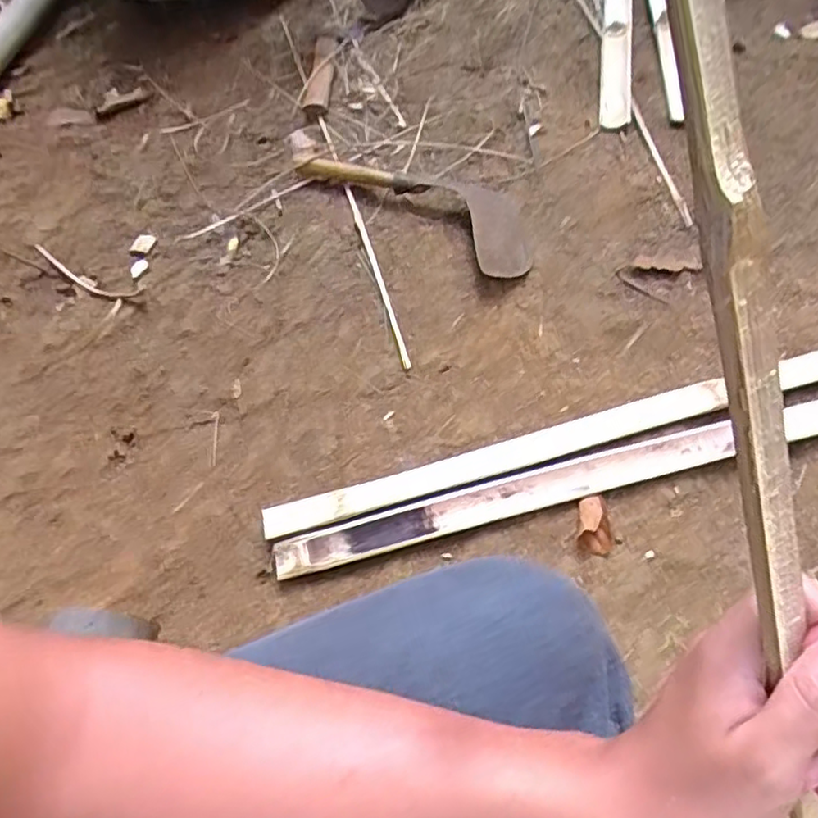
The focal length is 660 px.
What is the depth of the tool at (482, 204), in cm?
89.6
